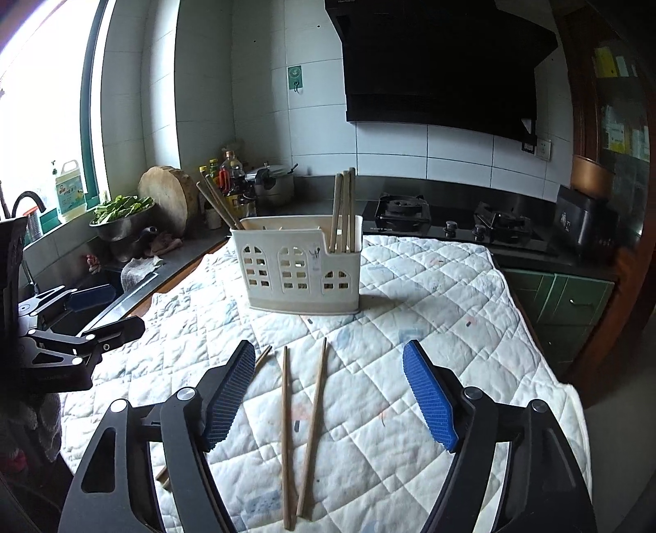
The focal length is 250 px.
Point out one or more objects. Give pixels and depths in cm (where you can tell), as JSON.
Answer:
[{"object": "quilted cloth", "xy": [383, 376], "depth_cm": 29.0}, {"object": "round chopping block", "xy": [167, 197], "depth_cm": 75.4}, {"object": "gas stove", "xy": [451, 222]}, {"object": "cream utensil holder", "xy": [301, 269], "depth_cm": 36.5}, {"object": "sink", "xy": [94, 279]}, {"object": "pot", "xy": [270, 185], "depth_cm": 98.0}]

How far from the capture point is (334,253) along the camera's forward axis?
0.349m

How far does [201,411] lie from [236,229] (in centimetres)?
32.2

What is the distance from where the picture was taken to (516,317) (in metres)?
0.350

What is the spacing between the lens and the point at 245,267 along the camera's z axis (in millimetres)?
383

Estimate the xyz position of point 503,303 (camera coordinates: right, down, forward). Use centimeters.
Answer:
(32.6, 4.4, 38.4)

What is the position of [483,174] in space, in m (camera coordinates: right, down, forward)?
(0.737, -0.495, 0.948)

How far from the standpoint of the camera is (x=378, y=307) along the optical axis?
0.411 meters

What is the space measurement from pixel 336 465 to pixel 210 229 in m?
0.937

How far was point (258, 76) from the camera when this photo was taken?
0.952 m

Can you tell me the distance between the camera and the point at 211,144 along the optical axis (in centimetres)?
99.1

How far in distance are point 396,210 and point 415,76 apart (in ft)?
2.026

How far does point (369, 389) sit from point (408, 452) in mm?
92

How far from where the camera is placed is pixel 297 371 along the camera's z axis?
0.302 meters

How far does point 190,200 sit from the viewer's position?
761mm

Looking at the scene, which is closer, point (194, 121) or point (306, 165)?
point (194, 121)

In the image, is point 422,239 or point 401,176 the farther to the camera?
point 401,176

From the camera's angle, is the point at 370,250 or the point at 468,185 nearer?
the point at 370,250
